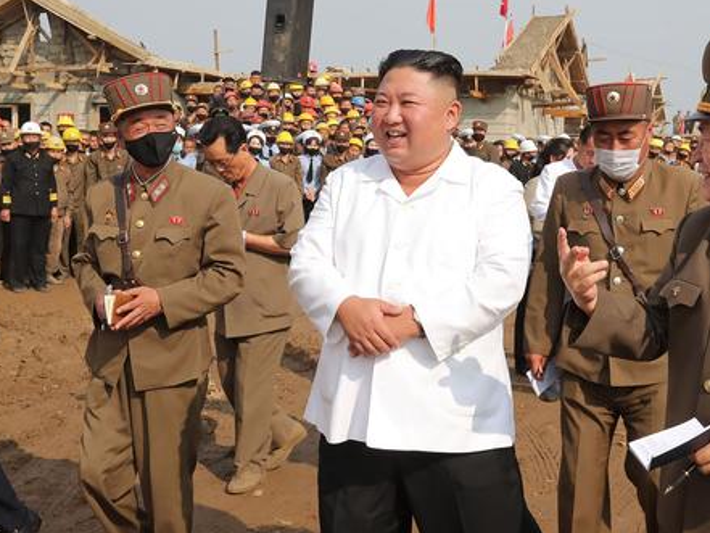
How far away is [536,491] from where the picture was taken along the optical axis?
5163mm

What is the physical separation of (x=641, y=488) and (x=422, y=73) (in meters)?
2.21

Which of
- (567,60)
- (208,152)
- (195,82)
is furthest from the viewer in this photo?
(567,60)

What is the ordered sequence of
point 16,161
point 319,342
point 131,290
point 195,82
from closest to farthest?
point 131,290 → point 319,342 → point 16,161 → point 195,82

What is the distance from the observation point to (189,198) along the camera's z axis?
12.6ft

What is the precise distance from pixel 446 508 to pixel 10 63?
22.3m

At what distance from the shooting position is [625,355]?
249 cm

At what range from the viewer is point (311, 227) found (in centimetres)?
299

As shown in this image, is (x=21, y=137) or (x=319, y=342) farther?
(x=21, y=137)

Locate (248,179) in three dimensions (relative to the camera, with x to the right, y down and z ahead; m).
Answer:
(-0.70, -0.58, 5.56)

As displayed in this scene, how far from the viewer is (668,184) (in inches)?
154

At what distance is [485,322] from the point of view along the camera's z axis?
2641 millimetres

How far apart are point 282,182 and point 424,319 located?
3.24 metres

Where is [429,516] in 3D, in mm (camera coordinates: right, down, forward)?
(252, 849, 2812)

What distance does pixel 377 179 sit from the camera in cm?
290

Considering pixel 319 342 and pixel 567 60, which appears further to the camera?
pixel 567 60

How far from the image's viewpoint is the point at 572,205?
3.99 m

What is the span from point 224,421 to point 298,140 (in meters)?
9.56

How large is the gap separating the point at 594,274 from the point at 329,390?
3.23 feet

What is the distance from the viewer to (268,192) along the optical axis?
5.58 metres

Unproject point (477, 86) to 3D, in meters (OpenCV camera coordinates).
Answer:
(3.32, -4.89, 22.29)

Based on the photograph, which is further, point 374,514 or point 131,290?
point 131,290

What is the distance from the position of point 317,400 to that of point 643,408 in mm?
1697
